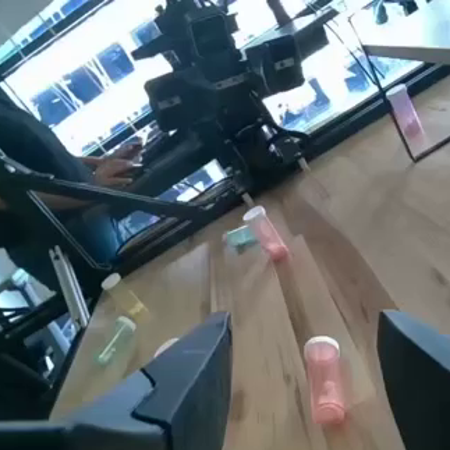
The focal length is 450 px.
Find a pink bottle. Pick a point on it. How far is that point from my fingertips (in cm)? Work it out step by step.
Where the fingertips would meet: at (313, 327), depth ≈ 10.9 cm
Pink bottle: at (321, 348), depth ≈ 33.7 cm
Ahead = object depth − fingertip depth = 33.7 − 10.9 = 22.8 cm
Right of the fingertips ≈ 2.8 cm
Down from the fingertips ≈ 5.5 cm
Straight-line distance = √(ahead² + right² + down²) = √(22.8² + 2.8² + 5.5²) = 23.6 cm
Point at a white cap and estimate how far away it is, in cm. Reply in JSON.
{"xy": [113, 279], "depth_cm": 65.3}
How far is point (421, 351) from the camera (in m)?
0.083
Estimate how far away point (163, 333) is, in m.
0.539
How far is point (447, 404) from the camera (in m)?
0.074
